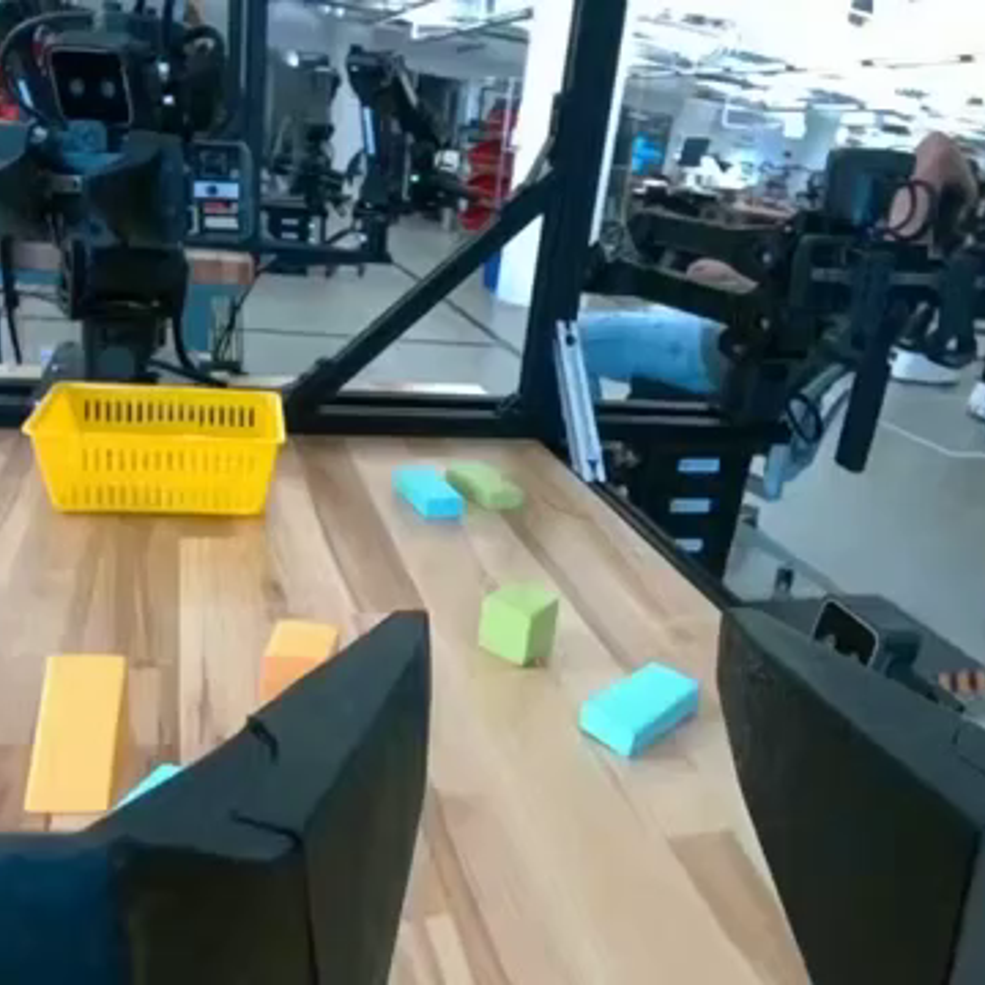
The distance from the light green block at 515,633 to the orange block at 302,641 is 11 cm.
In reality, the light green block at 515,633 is 4 cm wide.
